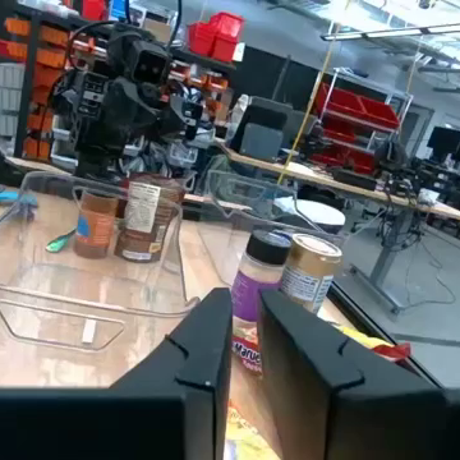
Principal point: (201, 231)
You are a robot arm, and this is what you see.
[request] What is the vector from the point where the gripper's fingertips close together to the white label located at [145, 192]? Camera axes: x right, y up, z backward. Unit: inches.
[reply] (-3.3, 2.7, -16.3)
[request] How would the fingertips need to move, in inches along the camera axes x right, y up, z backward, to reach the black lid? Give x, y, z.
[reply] (2.3, 0.2, -12.3)
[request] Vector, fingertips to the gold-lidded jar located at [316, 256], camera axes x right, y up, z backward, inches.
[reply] (4.3, -0.3, -12.9)
